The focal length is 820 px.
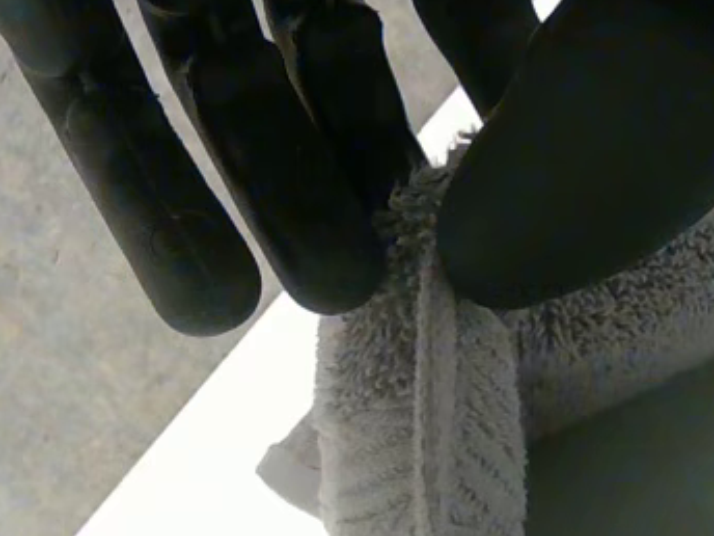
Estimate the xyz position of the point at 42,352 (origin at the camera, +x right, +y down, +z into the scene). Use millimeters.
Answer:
(-240, 65, 640)

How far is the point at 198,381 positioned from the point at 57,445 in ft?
0.39

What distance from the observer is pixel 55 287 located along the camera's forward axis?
64.0 cm

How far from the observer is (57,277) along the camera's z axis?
2.099ft

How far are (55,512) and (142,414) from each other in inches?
3.96

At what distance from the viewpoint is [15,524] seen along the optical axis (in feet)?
2.11

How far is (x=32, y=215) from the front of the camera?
24.85 inches

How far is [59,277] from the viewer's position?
640 mm

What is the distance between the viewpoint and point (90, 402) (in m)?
0.65

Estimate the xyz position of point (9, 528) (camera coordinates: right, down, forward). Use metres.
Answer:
(-0.270, 0.204, 0.642)

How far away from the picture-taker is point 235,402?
1.932 ft

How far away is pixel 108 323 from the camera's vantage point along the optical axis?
0.65 metres

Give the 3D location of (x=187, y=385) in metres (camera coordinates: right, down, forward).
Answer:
(-0.138, 0.097, 0.677)

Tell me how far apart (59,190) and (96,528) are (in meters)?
0.26

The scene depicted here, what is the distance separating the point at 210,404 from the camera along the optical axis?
631mm
